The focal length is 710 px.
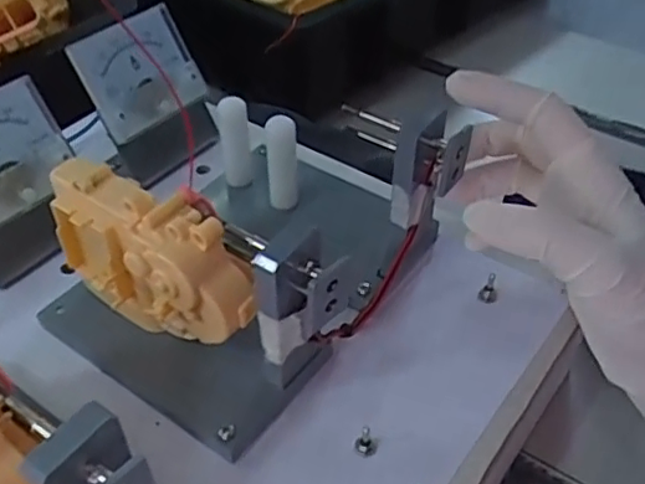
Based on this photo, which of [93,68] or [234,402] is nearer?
[234,402]

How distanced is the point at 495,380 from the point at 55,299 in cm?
20.5

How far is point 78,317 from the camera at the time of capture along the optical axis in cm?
32.7

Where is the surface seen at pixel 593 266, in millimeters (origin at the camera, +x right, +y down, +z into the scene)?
(98, 9, 258)

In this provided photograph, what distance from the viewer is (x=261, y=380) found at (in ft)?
0.98

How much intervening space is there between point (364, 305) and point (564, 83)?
63.3cm

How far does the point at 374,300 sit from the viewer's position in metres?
0.34

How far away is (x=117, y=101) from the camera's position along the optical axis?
38.7 centimetres

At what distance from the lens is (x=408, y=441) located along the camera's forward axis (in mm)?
289

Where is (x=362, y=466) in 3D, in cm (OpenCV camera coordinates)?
(1.6, 9.0, 28.3)

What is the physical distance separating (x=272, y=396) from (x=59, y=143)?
16.9 cm

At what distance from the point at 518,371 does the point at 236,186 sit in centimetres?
17.9

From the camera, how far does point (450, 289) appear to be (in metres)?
0.35

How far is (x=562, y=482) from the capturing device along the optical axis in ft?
1.16

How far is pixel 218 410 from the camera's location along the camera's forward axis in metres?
0.30

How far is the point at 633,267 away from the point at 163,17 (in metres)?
0.28

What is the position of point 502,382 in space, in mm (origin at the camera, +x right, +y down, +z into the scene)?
(79, 62, 312)

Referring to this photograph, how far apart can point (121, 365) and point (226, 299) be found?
0.08 meters

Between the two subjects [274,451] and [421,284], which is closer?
[274,451]

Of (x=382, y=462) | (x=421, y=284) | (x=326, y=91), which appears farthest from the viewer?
(x=326, y=91)

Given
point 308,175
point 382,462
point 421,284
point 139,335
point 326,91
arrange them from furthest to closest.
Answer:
point 326,91 > point 308,175 > point 421,284 > point 139,335 > point 382,462

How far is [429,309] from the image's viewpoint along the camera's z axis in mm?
343

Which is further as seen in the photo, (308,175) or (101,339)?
(308,175)
